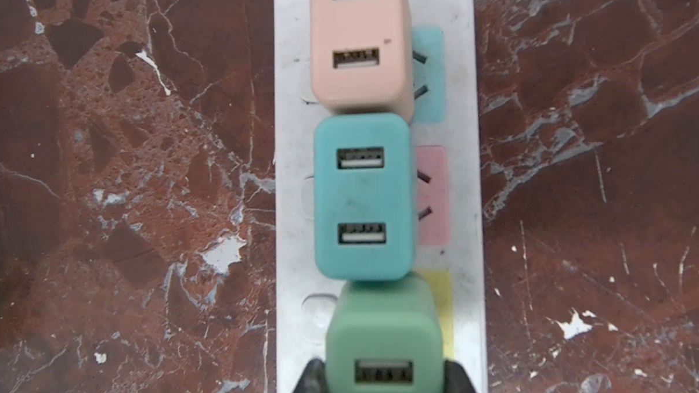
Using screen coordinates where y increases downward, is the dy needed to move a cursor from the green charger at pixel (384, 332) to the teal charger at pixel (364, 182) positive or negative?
negative
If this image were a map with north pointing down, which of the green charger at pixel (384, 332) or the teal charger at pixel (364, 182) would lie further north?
the green charger
